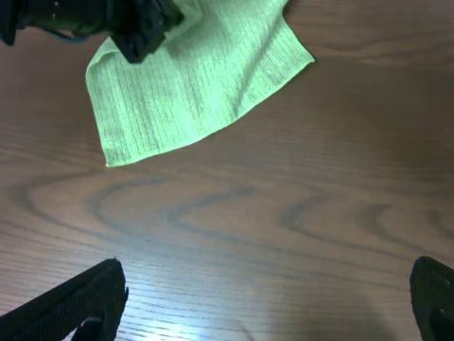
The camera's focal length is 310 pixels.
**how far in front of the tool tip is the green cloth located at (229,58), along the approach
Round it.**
About 0.35 m.

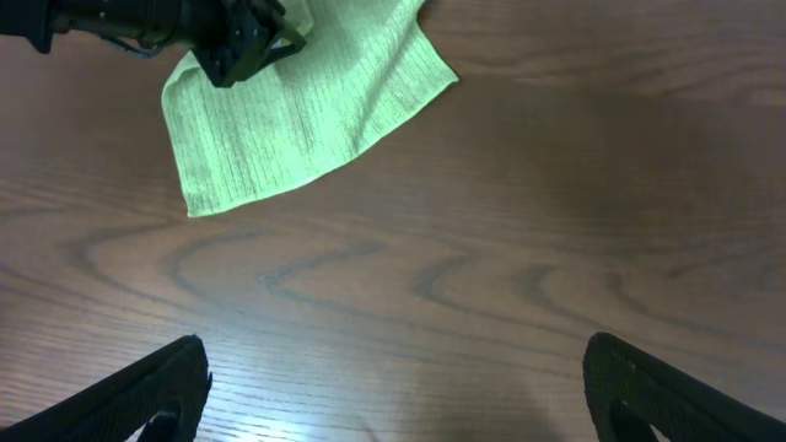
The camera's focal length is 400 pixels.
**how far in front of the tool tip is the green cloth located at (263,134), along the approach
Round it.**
About 0.32 m.

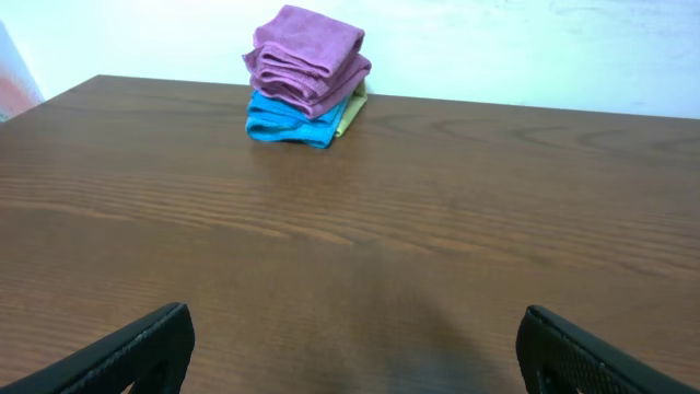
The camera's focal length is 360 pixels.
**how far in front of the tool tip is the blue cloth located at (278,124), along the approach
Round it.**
About 0.38 m.

